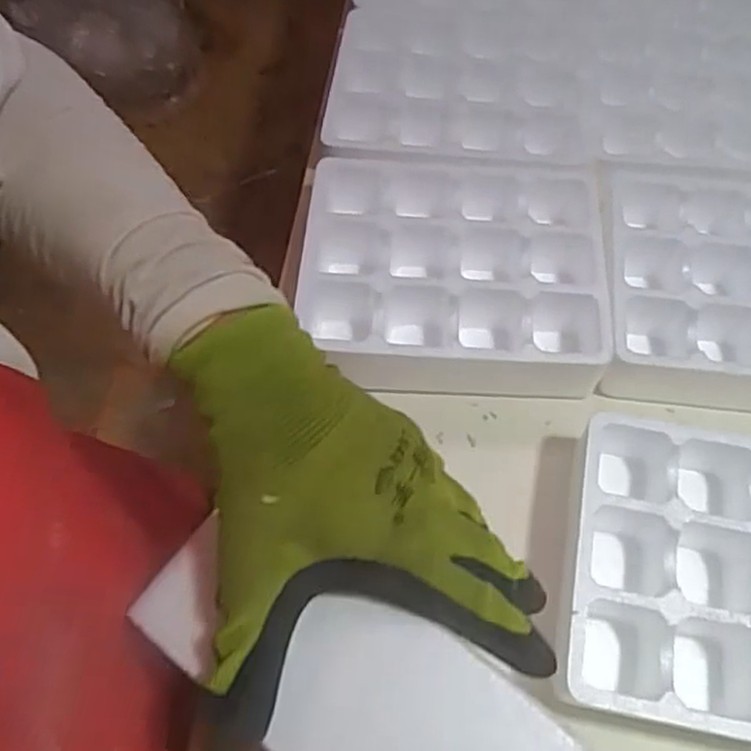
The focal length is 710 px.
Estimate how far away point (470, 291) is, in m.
0.567
